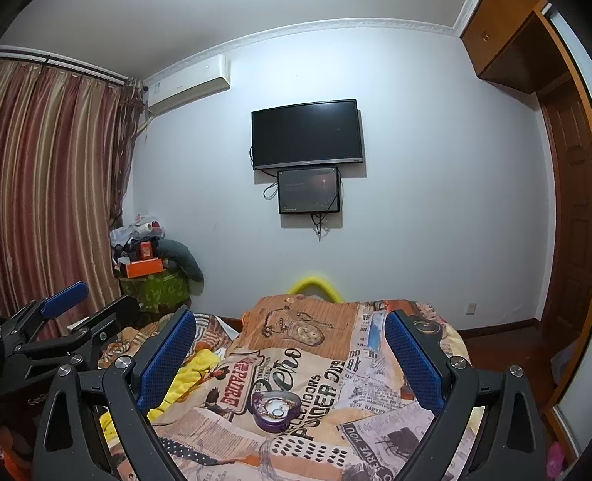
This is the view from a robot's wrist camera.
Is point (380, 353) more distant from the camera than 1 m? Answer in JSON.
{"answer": false}

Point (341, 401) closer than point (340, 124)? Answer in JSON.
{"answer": true}

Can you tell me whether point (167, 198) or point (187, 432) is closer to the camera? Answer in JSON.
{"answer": "point (187, 432)"}

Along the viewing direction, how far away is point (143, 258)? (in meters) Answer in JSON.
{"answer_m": 1.429}

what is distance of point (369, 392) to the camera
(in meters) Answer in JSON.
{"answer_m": 0.431}

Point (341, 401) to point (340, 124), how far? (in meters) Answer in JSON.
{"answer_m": 1.489}

